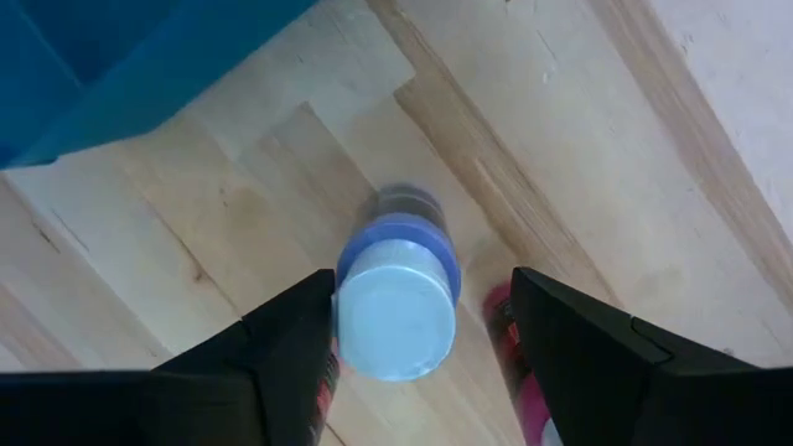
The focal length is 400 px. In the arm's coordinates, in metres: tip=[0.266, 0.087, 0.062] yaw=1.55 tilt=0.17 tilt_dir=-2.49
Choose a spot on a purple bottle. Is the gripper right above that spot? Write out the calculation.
Purple bottle: pixel (399, 297)
Spot straight below the gripper: (432, 289)
Offset right in the image ≈ -0.007 m
Offset up in the image ≈ 0.009 m
Image right, in the arm's axes = (cos(yaw), sin(yaw)) = (cos(1.55), sin(1.55)) = (0.021, 1.000)
Image up, in the arm's axes = (-sin(yaw), cos(yaw)) = (-1.000, 0.021)
Move = offset right · image right + offset up · image up = -0.007 · (0.021, 1.000) + 0.009 · (-1.000, 0.021) = (-0.009, -0.007) m
Target = tip + move = (0.266, 0.087) + (-0.009, -0.007) = (0.257, 0.080) m
Distance to move = √((-0.009)² + (-0.007)²) = 0.011 m
Lined up (within 0.02 m)? 0.011 < 0.02, so yes
